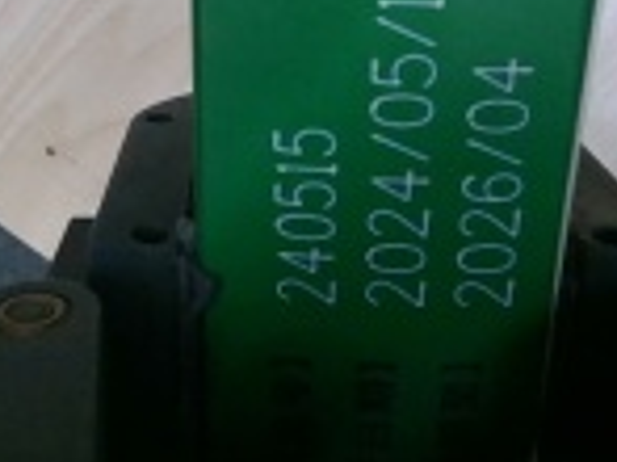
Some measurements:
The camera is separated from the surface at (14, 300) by 0.076 meters.
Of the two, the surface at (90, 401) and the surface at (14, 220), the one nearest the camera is the surface at (90, 401).
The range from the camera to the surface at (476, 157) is 0.074 meters.
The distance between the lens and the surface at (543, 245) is 0.078 meters.
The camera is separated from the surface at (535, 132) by 0.073 meters.
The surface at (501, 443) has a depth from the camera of 0.085 meters.
